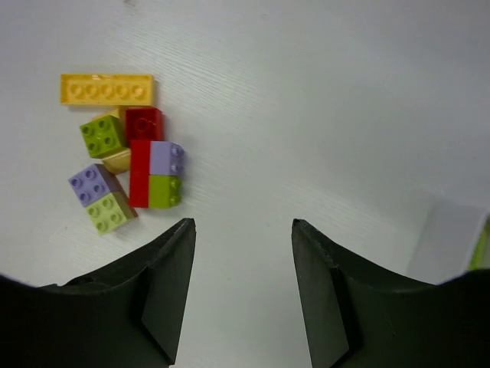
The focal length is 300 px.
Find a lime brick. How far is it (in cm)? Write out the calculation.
Location: (164, 195)
Edge pixels: (164, 207), (165, 175)
Apparent size = √((165 − 164)² + (207 − 175)²) = 32 px
True size ≈ 3.0 cm
Distance from the camera = focal length × true size / apparent size = 300 × 3.0 / 32 = 28.1 cm
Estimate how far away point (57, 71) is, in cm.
31.4
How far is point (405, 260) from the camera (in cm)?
30.2
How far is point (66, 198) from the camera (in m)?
0.316
